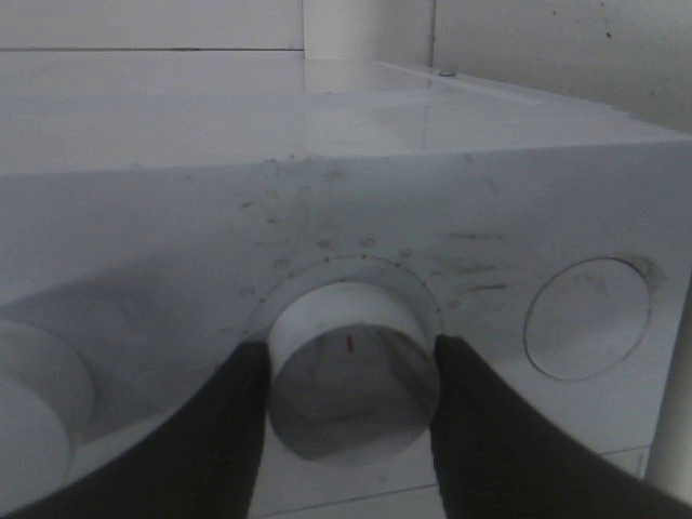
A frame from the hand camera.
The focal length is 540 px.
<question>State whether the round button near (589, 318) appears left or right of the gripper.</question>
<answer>right</answer>
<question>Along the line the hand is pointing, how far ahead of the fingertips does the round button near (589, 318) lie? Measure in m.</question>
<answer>0.019 metres</answer>
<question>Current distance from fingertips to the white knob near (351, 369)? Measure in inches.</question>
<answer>0.6 inches</answer>
